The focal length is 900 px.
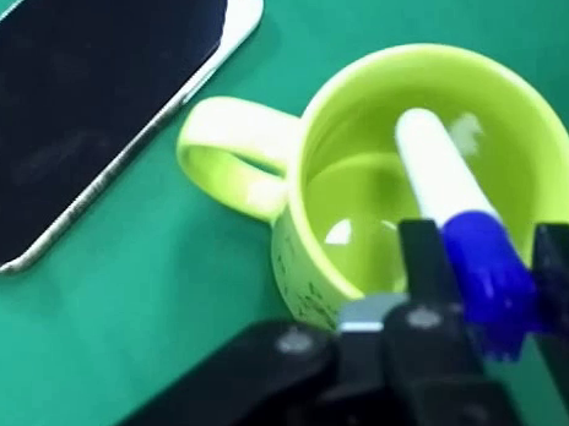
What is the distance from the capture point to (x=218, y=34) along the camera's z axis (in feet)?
1.16

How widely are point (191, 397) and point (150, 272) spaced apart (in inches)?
8.90

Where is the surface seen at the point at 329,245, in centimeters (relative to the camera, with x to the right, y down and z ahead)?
(1.7, 1.2, 33.7)

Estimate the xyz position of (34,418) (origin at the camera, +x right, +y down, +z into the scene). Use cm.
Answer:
(-8.5, 7.0, 31.7)

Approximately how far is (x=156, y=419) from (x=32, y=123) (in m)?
0.25

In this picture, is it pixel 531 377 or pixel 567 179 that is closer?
pixel 567 179

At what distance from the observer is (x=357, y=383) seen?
0.12 meters

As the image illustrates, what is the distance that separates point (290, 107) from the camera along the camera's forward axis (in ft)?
1.16

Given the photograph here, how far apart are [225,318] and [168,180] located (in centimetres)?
5.7

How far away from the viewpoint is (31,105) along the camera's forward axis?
33.9 centimetres

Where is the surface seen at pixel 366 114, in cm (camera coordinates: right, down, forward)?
(2.7, -3.3, 29.4)

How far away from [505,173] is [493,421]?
0.20m

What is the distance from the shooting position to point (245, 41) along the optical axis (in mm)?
357

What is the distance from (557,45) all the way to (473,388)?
11.63 inches

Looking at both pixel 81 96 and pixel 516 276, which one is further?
pixel 81 96

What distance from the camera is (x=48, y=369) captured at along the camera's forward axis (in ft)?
1.05

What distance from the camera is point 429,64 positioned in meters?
0.26

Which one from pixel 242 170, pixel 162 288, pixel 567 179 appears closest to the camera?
pixel 567 179

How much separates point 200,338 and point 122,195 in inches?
2.41

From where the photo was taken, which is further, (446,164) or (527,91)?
(527,91)

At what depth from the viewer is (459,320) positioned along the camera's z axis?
12.9cm

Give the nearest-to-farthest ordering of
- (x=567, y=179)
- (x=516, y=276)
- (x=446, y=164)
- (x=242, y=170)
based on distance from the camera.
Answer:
(x=516, y=276) < (x=446, y=164) < (x=567, y=179) < (x=242, y=170)

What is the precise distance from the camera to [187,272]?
33.4 cm
